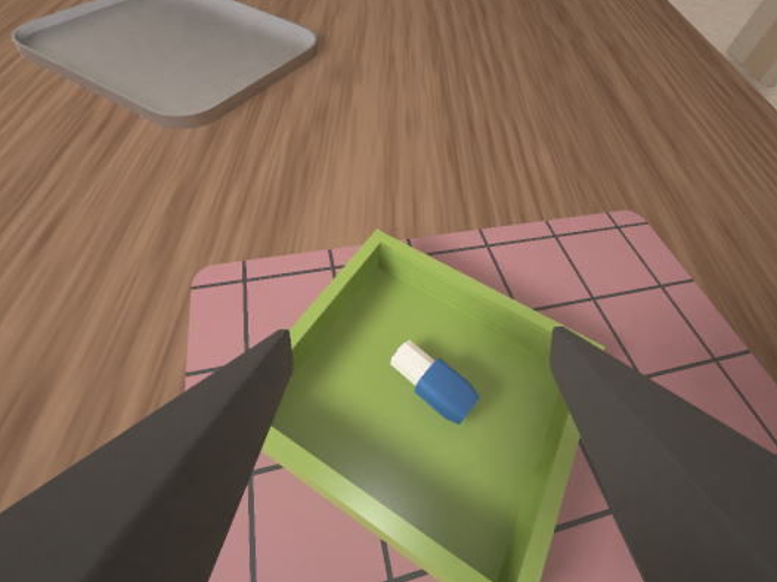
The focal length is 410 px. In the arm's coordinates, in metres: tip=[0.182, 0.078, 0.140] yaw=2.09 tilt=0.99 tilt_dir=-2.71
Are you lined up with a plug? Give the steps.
Plug: at (436, 383)
Going straight down, the gripper lands at: (395, 422)
Gap right in the image ≈ 0.015 m
Gap up in the image ≈ 0.012 m
Image right, in the arm's axes = (cos(yaw), sin(yaw)) = (cos(2.09), sin(2.09)) = (-0.496, 0.868)
Image up, in the arm's axes = (-sin(yaw), cos(yaw)) = (-0.868, -0.496)
Move = gap right * image right + gap up * image up = 0.015 * (-0.496, 0.868) + 0.012 * (-0.868, -0.496) = (-0.018, 0.007) m
Target = tip + move = (0.182, 0.078) + (-0.018, 0.007) = (0.164, 0.085) m
Distance to move = sqrt((-0.018)^2 + 0.007^2) = 0.019 m
Lined up (within 0.02 m)? 0.019 < 0.02, so yes
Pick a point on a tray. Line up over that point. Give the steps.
Tray: at (406, 443)
Going straight down, the gripper lands at: (395, 422)
Gap right in the image ≈ 0.005 m
Gap up in the image ≈ -0.007 m
Image right, in the arm's axes = (cos(yaw), sin(yaw)) = (cos(2.09), sin(2.09)) = (-0.496, 0.868)
Image up, in the arm's axes = (-sin(yaw), cos(yaw)) = (-0.868, -0.496)
Move = gap right * image right + gap up * image up = 0.005 * (-0.496, 0.868) + (-0.007) * (-0.868, -0.496) = (0.004, 0.008) m
Target = tip + move = (0.182, 0.078) + (0.004, 0.008) = (0.186, 0.086) m
Distance to move = sqrt(0.004^2 + 0.008^2) = 0.009 m
Already lined up (within 0.02 m)? 0.009 < 0.02, so yes
